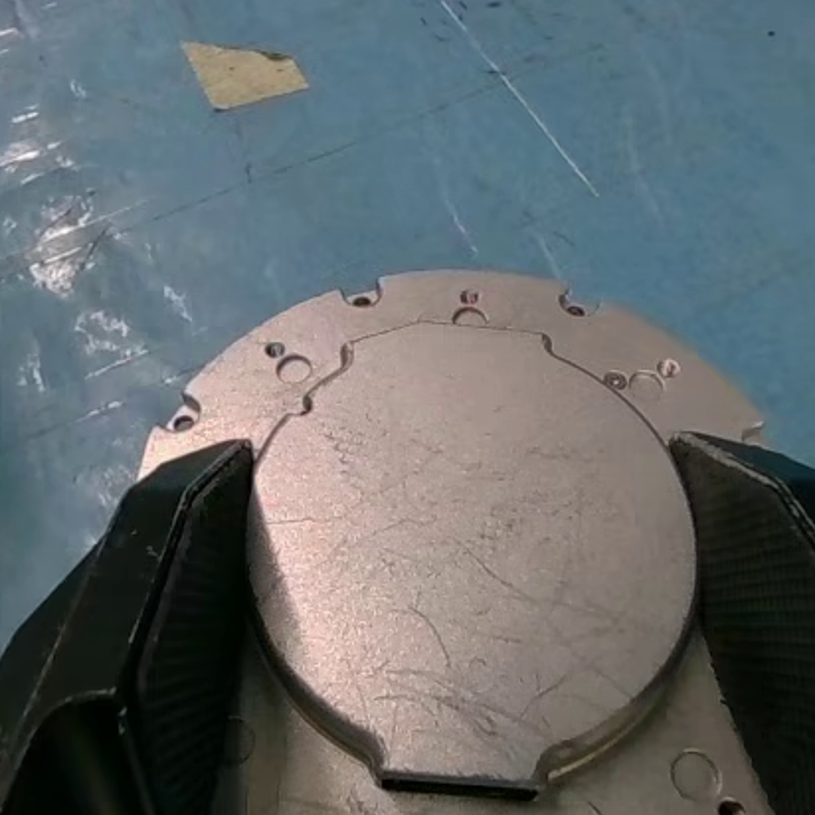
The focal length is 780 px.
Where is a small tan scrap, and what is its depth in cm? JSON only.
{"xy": [244, 74], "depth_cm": 19.7}
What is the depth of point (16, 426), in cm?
15.1
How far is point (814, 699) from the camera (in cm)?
6.9
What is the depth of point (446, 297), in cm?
12.1
